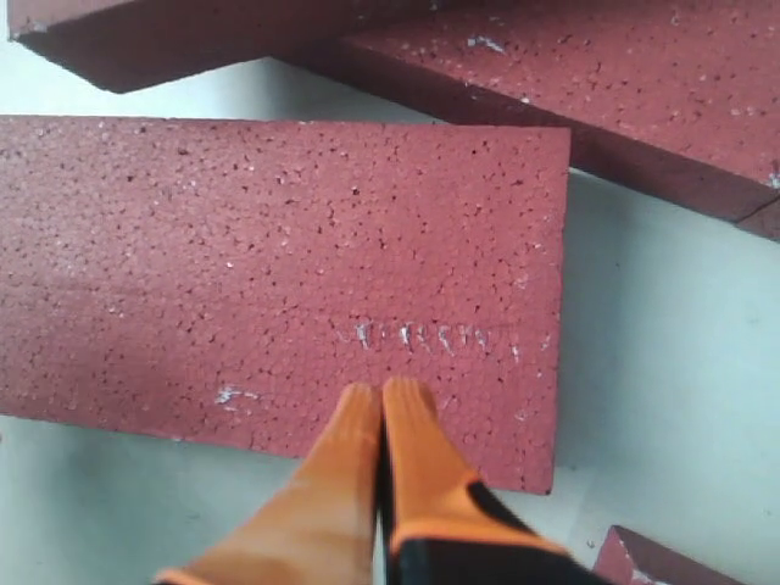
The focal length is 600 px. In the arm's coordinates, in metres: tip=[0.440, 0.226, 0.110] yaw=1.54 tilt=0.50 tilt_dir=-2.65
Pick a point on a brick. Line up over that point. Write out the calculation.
Brick: at (204, 274)
Where the gripper would land: (445, 384)
Error right in the image ≈ -0.087 m
Error up in the image ≈ 0.034 m
Image right, in the arm's axes = (cos(yaw), sin(yaw)) = (cos(1.54), sin(1.54)) = (0.031, 1.000)
Image up, in the arm's axes = (-sin(yaw), cos(yaw)) = (-1.000, 0.031)
Move = error right × image right + error up × image up = -0.087 × (0.031, 1.000) + 0.034 × (-1.000, 0.031) = (-0.037, -0.086) m
New position = tip + move = (0.440, 0.226) + (-0.037, -0.086) = (0.403, 0.140) m
Distance to move = √((-0.037)² + (-0.086)²) = 0.094 m
Already lined up (within 0.02 m)? 0.094 ≥ 0.02, so no
